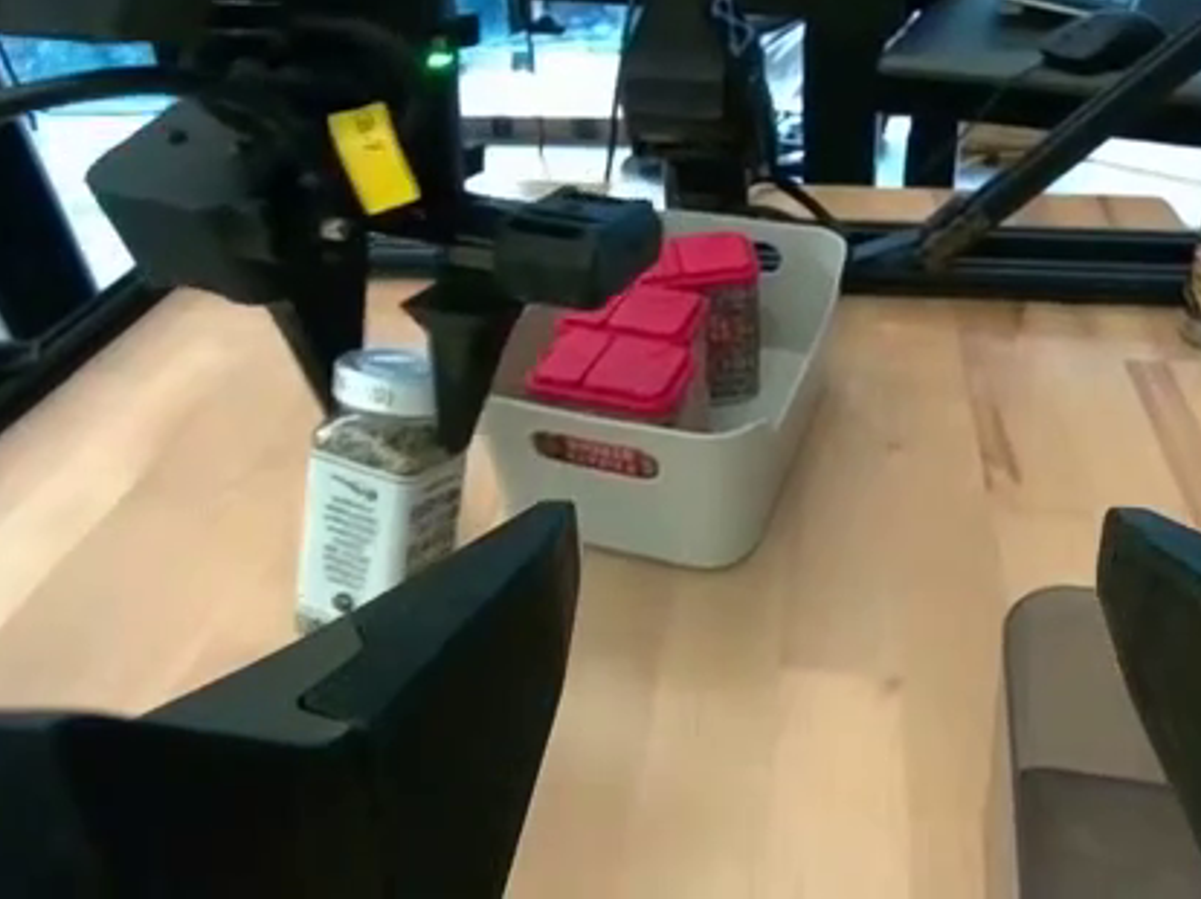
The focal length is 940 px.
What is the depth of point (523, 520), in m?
0.10
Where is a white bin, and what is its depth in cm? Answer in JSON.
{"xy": [680, 517], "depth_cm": 39.7}
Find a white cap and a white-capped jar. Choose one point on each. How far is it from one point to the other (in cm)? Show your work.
White cap: at (384, 375), depth ≈ 31.3 cm
White-capped jar: at (384, 491), depth ≈ 31.4 cm
Gap across the image ≈ 3.9 cm
Depth gap = 31.4 - 31.3 = 0.1 cm
Total distance = sqrt(gap across the image^2 + depth gap^2) = sqrt(3.9^2 + 0.1^2) = 3.9 cm
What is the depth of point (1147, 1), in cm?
88.0
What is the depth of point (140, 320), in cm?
60.1
